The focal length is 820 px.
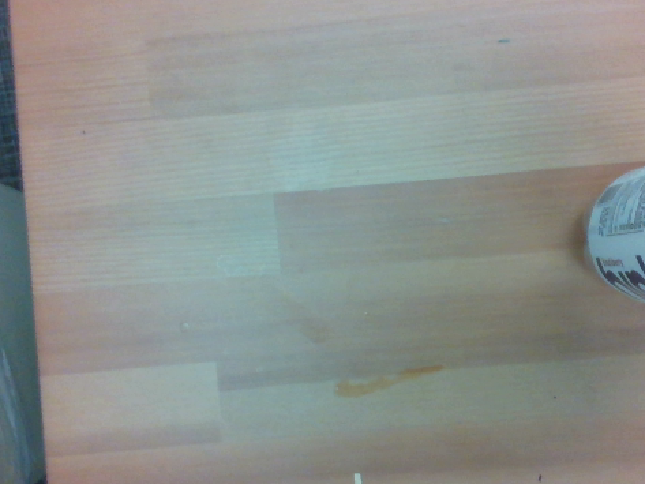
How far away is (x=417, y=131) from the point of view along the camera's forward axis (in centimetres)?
43.5

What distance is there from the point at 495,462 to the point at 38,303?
25.3cm

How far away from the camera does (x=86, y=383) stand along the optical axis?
0.44 metres

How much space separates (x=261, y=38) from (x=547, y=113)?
156mm

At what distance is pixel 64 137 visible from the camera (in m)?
0.45

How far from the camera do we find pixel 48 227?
1.454 ft

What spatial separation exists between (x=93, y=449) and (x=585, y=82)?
321mm

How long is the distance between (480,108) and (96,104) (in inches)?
7.98

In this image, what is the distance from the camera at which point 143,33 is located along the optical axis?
0.44 meters

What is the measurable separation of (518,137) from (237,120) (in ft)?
0.49

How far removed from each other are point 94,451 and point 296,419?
0.11m

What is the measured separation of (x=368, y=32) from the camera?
1.436 feet

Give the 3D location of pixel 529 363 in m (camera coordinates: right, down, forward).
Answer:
(0.108, 0.063, 0.429)

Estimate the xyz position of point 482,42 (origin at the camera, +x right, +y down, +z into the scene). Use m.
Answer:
(0.084, -0.104, 0.435)

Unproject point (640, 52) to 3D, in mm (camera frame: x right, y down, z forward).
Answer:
(165, -99, 430)

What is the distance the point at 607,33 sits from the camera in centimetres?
43.1

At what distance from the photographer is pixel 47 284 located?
442mm

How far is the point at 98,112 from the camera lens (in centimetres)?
44.4
